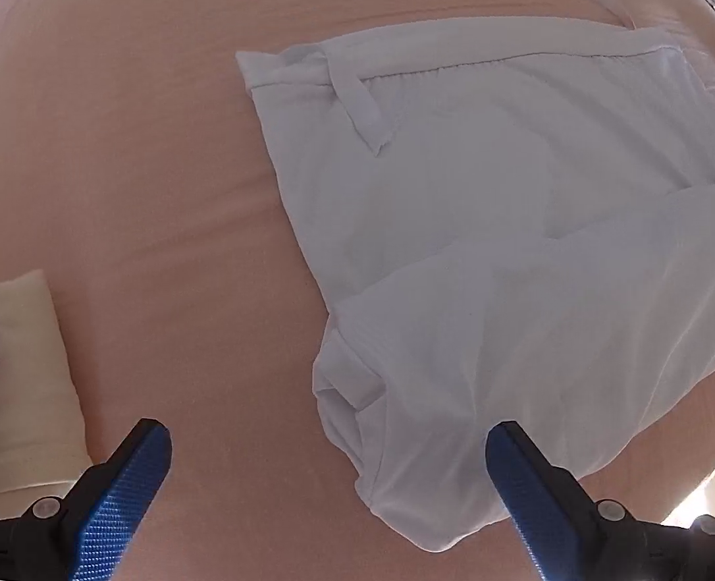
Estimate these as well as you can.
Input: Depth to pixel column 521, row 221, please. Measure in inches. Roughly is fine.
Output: 8 in
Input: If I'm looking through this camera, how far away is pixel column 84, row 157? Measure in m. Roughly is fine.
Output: 0.23 m
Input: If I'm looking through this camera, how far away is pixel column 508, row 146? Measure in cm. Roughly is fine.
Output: 22 cm
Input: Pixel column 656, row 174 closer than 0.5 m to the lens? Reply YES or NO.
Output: YES
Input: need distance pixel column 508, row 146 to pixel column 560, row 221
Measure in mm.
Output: 55 mm
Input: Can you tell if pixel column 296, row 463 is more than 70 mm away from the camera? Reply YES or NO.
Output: YES
